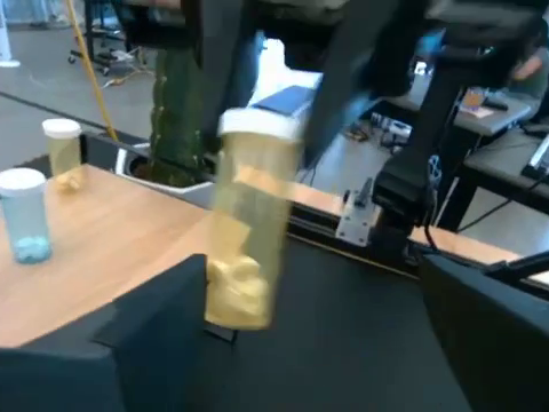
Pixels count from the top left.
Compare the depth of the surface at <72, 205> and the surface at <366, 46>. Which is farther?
surface at <72, 205>
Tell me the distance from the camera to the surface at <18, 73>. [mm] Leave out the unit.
3424
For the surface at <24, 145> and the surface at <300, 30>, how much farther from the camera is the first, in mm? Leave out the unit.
2202
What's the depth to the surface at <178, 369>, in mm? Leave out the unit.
83
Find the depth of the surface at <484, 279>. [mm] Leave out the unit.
83
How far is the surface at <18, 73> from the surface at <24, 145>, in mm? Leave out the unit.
1545
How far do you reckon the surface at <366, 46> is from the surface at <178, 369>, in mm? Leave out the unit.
105
